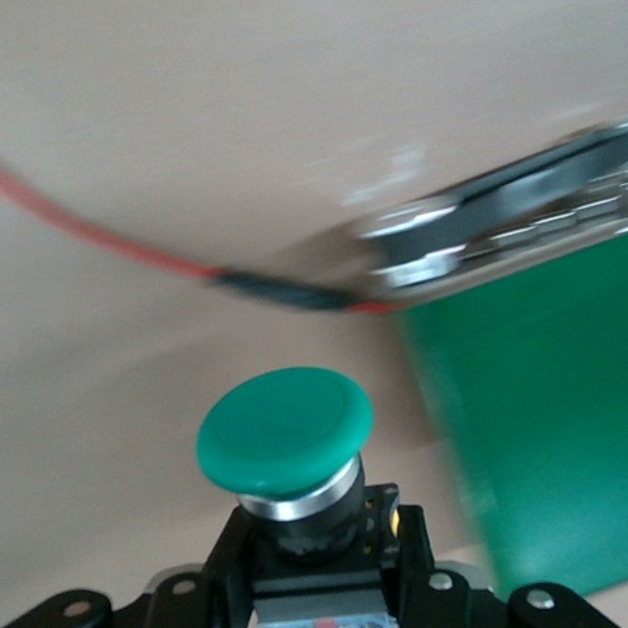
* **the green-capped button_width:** 0.037 meters
